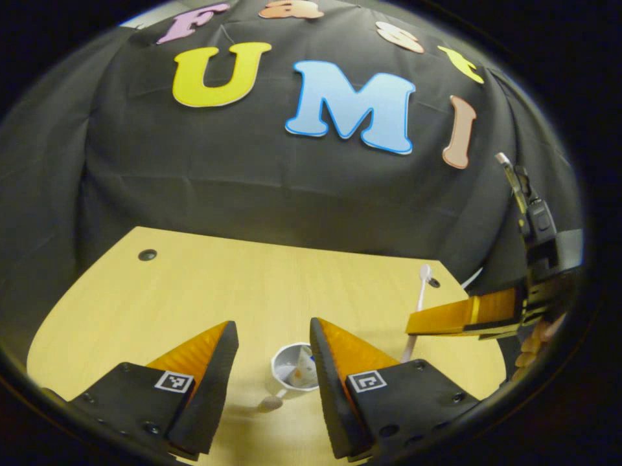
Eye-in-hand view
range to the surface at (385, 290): 21.7 in
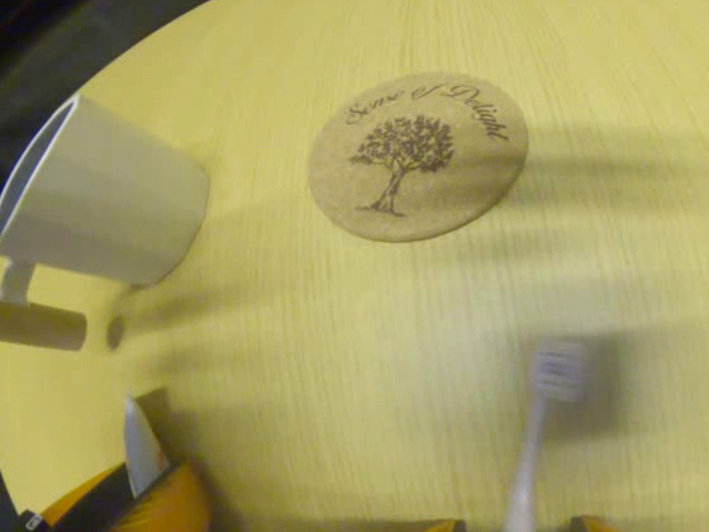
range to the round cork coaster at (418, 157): 6.4 in
